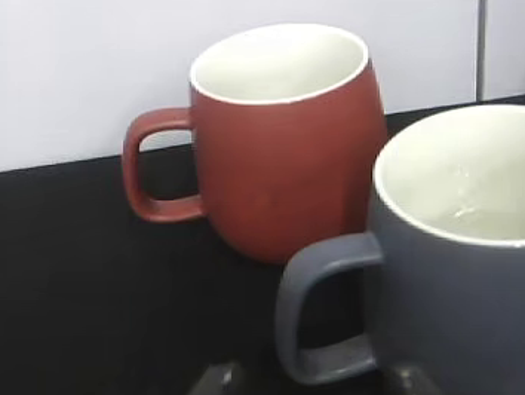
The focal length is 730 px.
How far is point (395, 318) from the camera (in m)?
0.23
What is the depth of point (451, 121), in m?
0.26
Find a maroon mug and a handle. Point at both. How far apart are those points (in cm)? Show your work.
Maroon mug: at (284, 118), depth ≈ 27.9 cm
Handle: at (332, 363), depth ≈ 25.8 cm
Offset across the image ≈ 9.1 cm
Depth offset = 27.9 - 25.8 = 2.1 cm
Straight-line distance = √(offset across the image² + depth offset²) = √(9.1² + 2.1²) = 9.3 cm
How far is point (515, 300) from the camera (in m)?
0.20
